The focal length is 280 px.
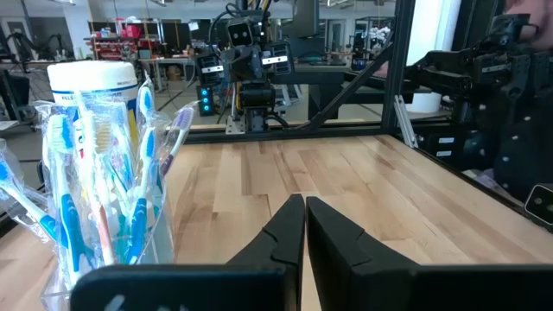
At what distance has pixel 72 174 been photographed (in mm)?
224

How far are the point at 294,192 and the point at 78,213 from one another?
0.34m

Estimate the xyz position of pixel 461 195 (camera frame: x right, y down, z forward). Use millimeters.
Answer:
(327, 67, 497)

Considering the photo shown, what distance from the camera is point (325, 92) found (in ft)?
3.94

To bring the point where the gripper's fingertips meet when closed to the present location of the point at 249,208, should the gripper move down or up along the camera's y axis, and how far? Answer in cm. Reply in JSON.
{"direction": "down", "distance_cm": 6.2}

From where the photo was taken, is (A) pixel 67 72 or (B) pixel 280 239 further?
(A) pixel 67 72

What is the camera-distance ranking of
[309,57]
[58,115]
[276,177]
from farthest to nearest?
[309,57], [276,177], [58,115]

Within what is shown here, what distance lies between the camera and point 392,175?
1.862ft

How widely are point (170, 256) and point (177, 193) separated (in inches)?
7.32

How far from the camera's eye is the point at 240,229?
1.332 ft

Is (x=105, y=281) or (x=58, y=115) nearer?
(x=105, y=281)

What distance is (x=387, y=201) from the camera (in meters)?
0.48

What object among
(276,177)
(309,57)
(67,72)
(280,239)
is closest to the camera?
(280,239)

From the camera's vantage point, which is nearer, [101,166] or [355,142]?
[101,166]

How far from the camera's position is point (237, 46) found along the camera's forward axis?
562mm

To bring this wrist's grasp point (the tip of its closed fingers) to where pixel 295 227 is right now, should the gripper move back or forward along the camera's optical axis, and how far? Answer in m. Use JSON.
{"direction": "back", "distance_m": 0.032}

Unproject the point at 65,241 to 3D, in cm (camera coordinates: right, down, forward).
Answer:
(-16.8, 6.5, 21.7)

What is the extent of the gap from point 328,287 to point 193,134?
711 millimetres

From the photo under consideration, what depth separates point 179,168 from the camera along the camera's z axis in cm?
59.6

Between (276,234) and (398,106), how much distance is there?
751 mm

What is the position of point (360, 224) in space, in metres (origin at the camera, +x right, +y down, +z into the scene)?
(0.123, 0.099, 0.419)

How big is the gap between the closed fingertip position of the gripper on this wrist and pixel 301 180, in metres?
0.44

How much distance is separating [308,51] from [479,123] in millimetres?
832

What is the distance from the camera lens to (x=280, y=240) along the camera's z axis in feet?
0.23

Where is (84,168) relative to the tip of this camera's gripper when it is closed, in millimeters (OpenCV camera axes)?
(-172, -10, 120)

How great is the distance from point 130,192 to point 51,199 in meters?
0.06

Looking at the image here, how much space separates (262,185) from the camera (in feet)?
1.73
